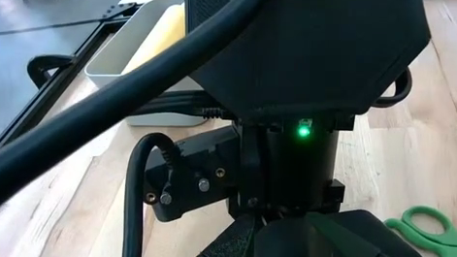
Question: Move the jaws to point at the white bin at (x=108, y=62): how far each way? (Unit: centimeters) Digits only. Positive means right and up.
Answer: -18.7, 4.9

